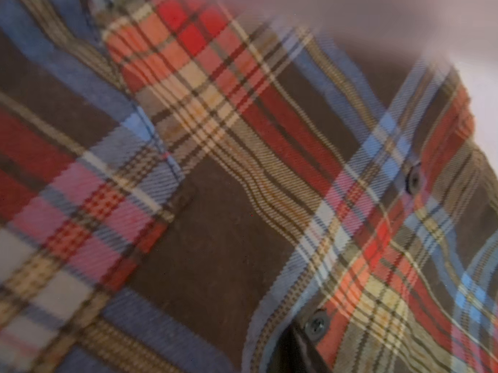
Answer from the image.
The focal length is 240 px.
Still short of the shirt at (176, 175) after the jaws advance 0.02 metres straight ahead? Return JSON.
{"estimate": false}
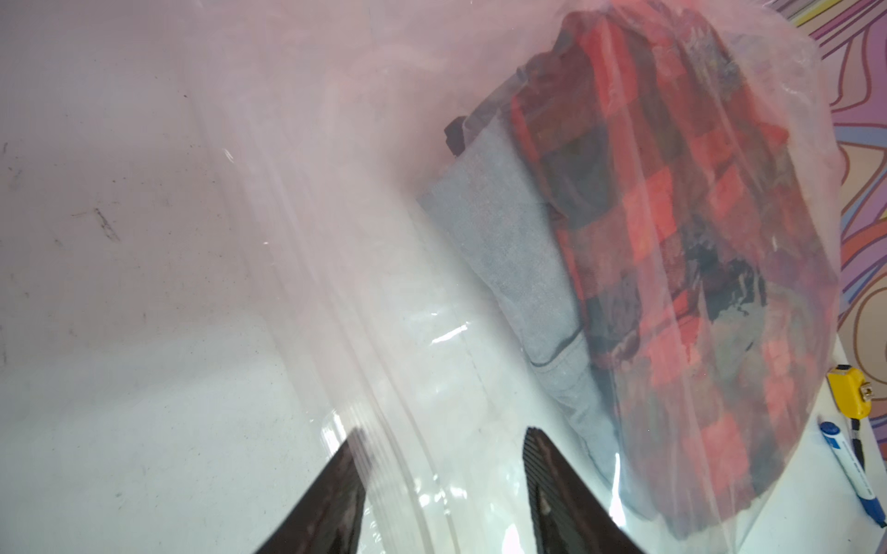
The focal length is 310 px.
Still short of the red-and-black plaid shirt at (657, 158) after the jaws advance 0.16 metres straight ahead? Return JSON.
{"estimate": false}
